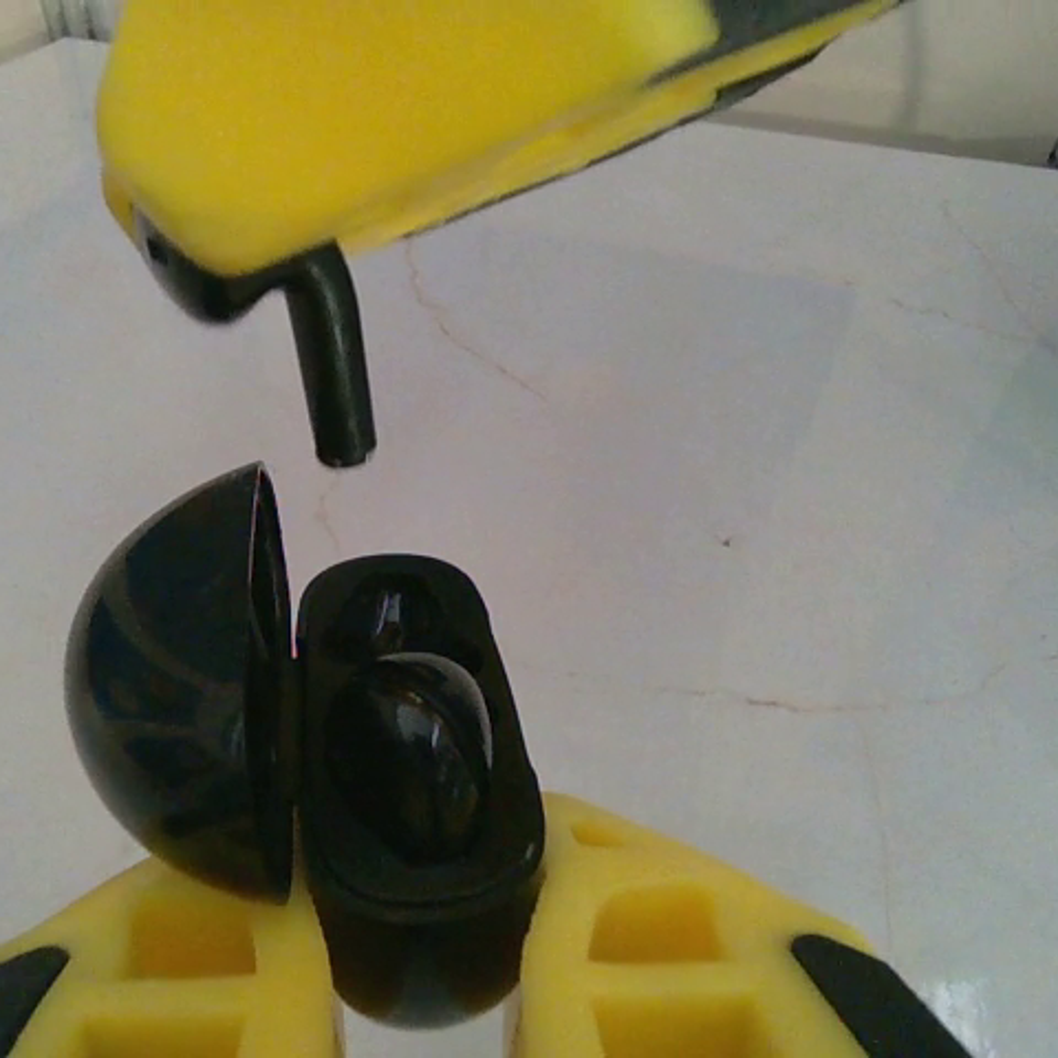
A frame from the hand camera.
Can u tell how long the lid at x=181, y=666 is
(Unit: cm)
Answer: Roughly 3.2 cm at its longest.
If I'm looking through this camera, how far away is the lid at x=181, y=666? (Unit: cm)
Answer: Looks like 6.5 cm.
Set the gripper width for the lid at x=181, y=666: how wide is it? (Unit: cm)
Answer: I'd estimate 1.9 cm.
